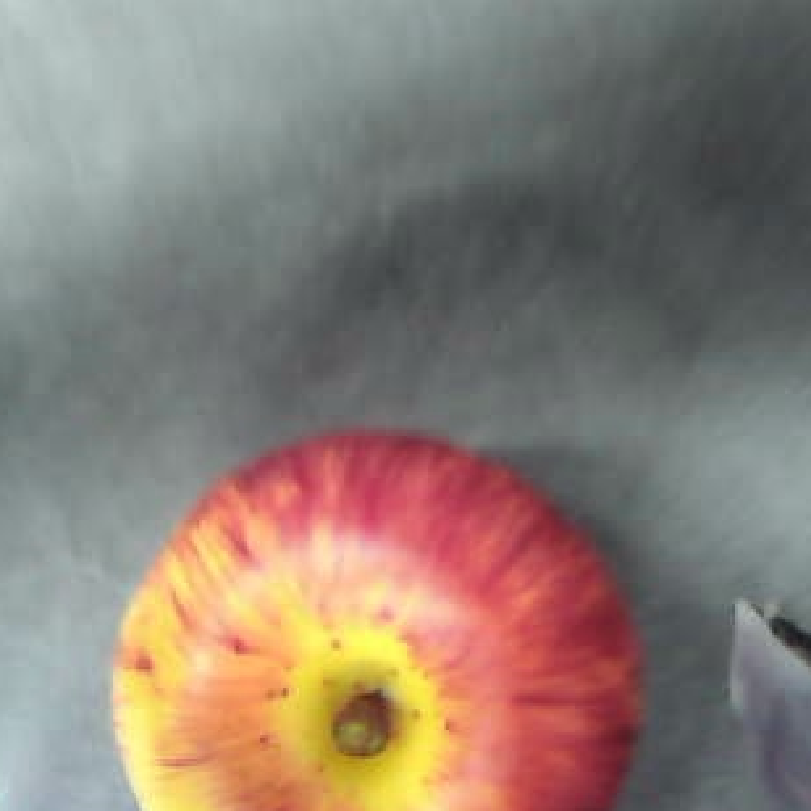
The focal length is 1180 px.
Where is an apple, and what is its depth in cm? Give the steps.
Pixel: (379, 696)
Endpoints: (144, 578), (609, 810)
Apparent size = sqrt((609 - 144)**2 + (810 - 578)**2) = 520 px
Real size ~ 7.1 cm
Depth = focal length * real size / apparent size = 1180 * 7.1 / 520 = 16.1 cm
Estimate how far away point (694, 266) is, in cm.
22.6
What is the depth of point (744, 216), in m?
0.227
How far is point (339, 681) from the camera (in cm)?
15.5
